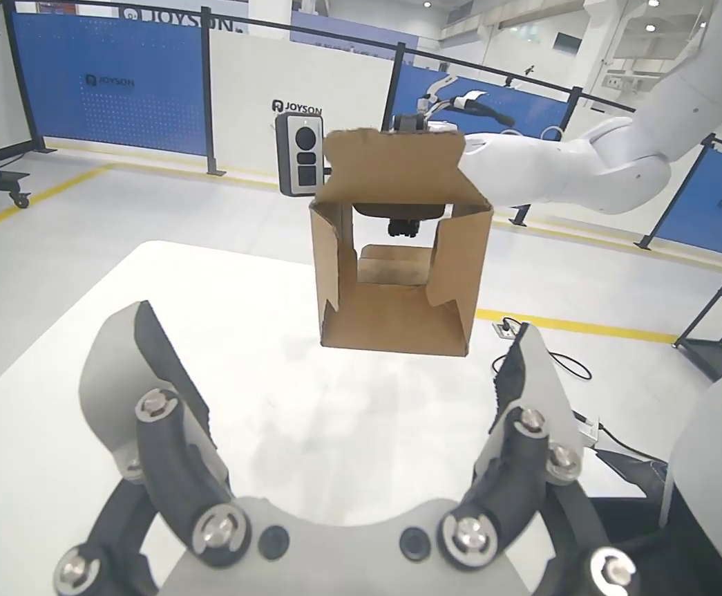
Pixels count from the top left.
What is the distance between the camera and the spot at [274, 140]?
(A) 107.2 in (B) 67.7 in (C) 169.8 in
(A) 107.2 in
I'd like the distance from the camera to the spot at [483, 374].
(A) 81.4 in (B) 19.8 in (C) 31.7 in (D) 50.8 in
(B) 19.8 in
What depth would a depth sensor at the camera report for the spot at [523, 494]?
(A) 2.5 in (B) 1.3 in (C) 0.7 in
(A) 2.5 in
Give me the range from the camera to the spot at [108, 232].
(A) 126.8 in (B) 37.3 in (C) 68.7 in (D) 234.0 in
(C) 68.7 in
